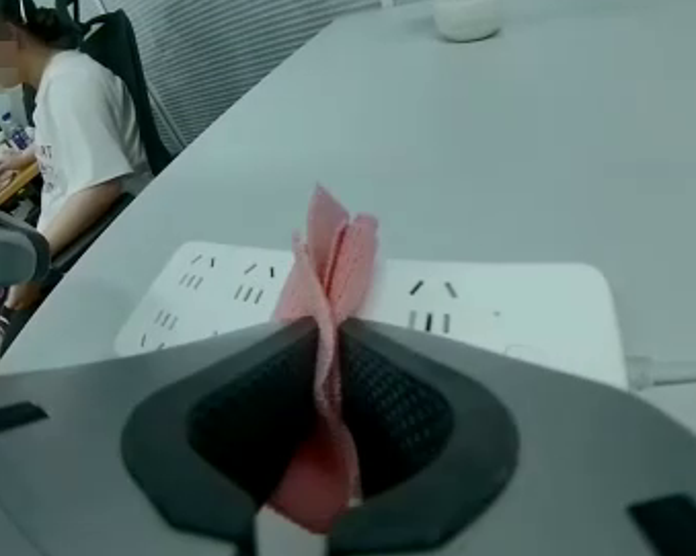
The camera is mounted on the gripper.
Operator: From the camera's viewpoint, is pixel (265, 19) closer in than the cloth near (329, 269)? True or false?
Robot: false
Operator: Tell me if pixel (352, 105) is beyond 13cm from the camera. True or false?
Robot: true
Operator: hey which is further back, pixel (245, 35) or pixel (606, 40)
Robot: pixel (245, 35)
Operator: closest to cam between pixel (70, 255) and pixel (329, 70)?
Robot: pixel (329, 70)
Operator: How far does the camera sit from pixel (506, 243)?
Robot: 15.8cm
